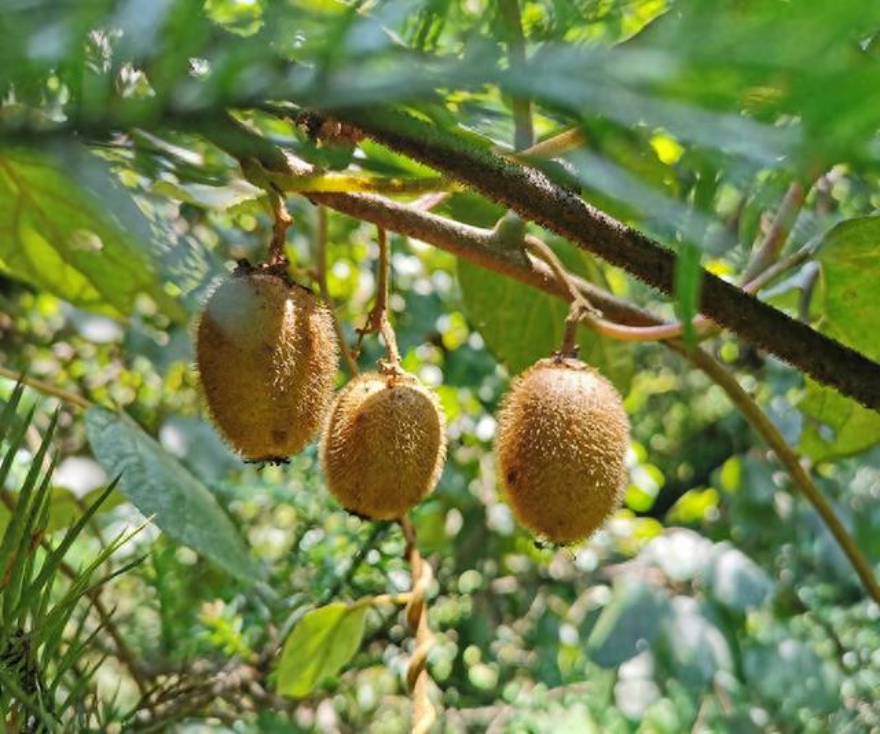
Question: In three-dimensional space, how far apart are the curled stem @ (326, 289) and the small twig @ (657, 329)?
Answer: I'd say 11.9 centimetres.

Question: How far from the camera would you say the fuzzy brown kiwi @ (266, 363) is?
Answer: It's 47.4 centimetres away.

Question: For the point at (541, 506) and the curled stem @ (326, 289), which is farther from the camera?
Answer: The curled stem @ (326, 289) is farther.

